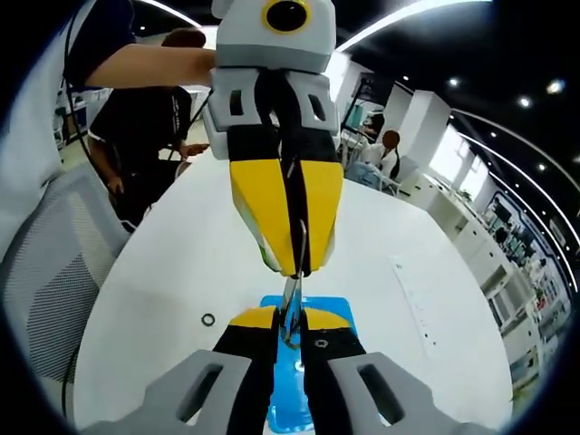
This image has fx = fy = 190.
Let me know how far beyond the point at 338,325 the point at 396,269 sits along the viewing direction. Round it. Reply in plain English. -> The point at 396,269 is farther by 34 centimeters.
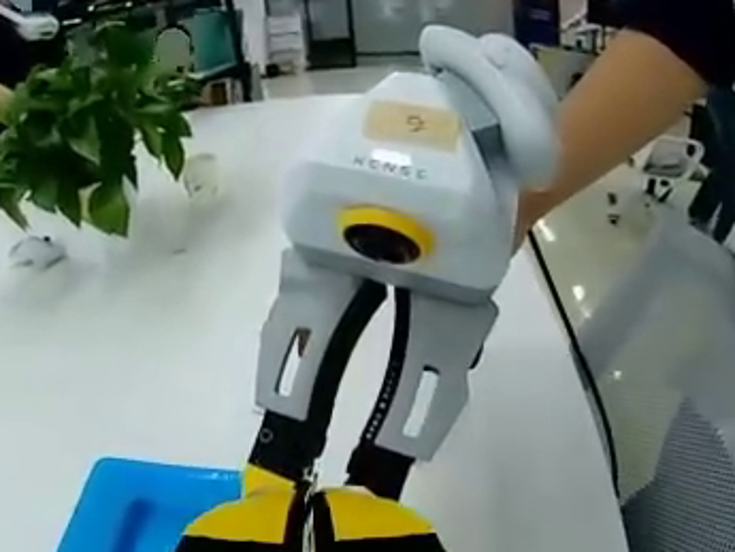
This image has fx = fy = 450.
Let me know how far beyond the point at 437,79 the point at 316,433 sits along the viewing direction. Round it. Reply in plain English. -> The point at 316,433 is farther by 3 centimeters.
